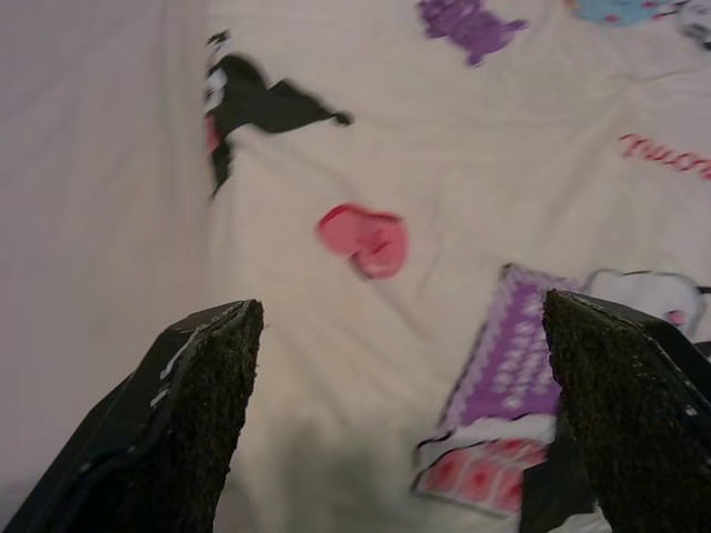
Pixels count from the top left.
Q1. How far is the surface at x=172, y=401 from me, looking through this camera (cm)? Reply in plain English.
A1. That's 6.4 cm.

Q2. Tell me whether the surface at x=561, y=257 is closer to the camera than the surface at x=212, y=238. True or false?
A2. true

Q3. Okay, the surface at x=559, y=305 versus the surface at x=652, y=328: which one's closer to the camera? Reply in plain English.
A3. Looks like the surface at x=652, y=328.

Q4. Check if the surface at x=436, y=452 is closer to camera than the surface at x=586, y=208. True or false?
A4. true

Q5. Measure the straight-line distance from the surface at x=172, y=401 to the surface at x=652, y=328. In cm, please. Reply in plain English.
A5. roughly 7.5 cm

